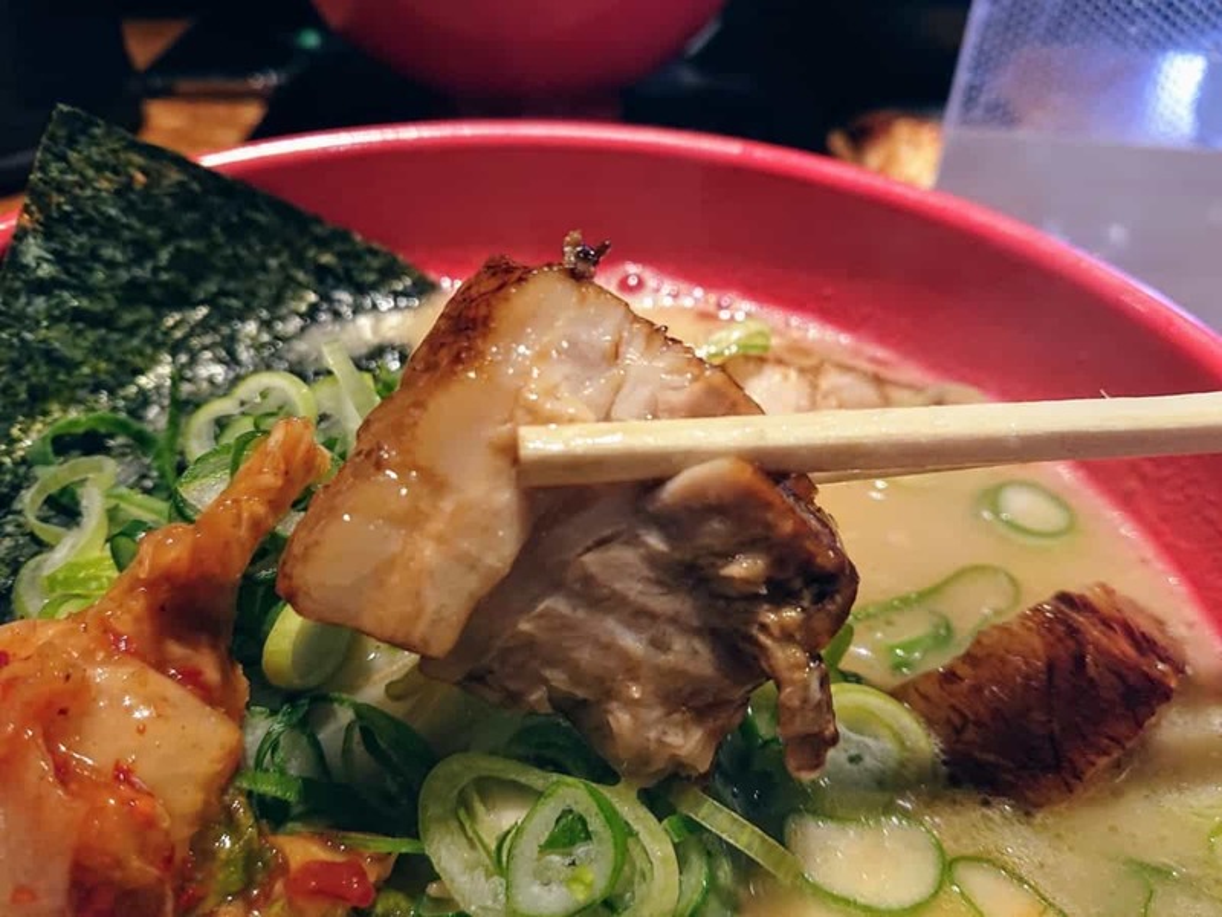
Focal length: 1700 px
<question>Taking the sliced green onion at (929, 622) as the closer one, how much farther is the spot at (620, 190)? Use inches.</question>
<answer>2.1 in.</answer>
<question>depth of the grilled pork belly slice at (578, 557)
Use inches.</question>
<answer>6.8 in.</answer>
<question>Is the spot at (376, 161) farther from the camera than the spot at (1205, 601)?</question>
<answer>Yes.</answer>
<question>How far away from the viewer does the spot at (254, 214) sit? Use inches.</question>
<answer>10.0 in.</answer>
